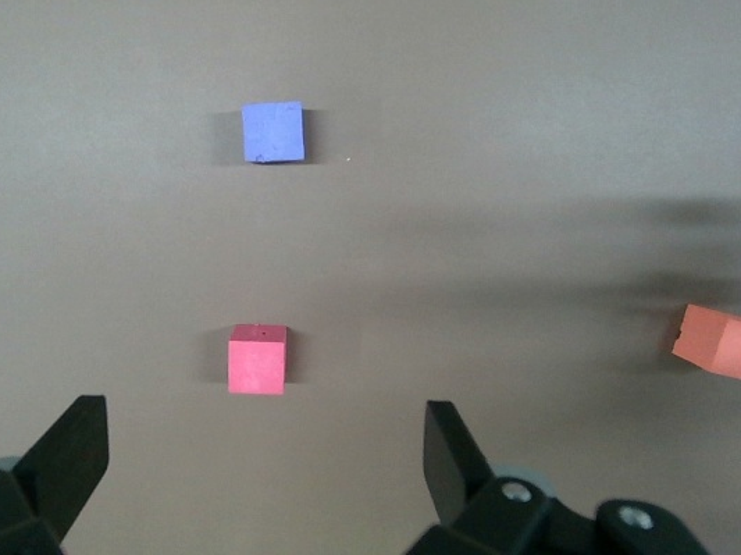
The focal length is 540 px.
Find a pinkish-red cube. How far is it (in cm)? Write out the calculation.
Location: (257, 359)
Edge pixels: (257, 324), (257, 394)
Apparent size = 394 - 324 = 70 px
True size ≈ 7.8 cm
Distance from the camera = focal length · true size / apparent size = 540 · 7.8 / 70 = 60.2 cm
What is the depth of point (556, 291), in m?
0.629
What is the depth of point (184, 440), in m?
0.655
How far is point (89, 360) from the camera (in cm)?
64.5
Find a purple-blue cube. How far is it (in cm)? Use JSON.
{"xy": [273, 132], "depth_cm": 55.4}
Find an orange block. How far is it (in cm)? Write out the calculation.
Location: (709, 340)
Edge pixels: (704, 369), (719, 311)
Apparent size = √((719 - 704)² + (369 - 311)²) = 60 px
True size ≈ 6.6 cm
Distance from the camera = focal length · true size / apparent size = 540 · 6.6 / 60 = 59.4 cm
